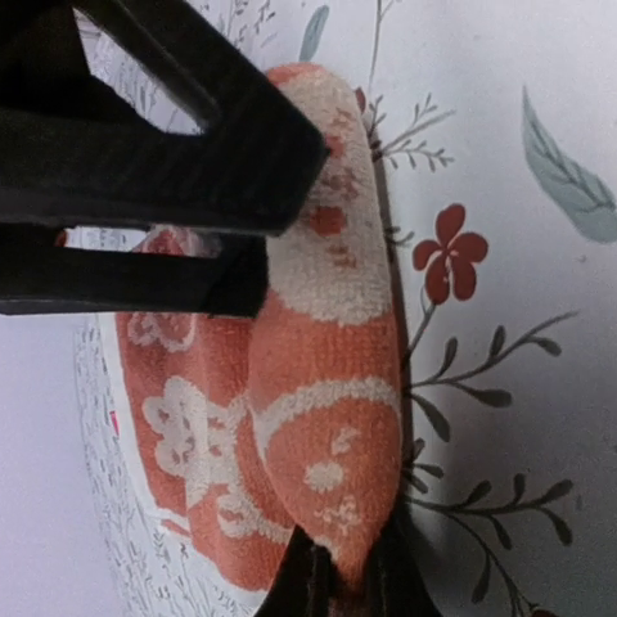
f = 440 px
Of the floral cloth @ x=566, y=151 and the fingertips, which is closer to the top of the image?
The floral cloth @ x=566, y=151
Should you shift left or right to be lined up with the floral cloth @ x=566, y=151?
Right
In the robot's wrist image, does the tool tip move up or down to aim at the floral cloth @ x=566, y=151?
Up
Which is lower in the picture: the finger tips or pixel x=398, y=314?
The finger tips
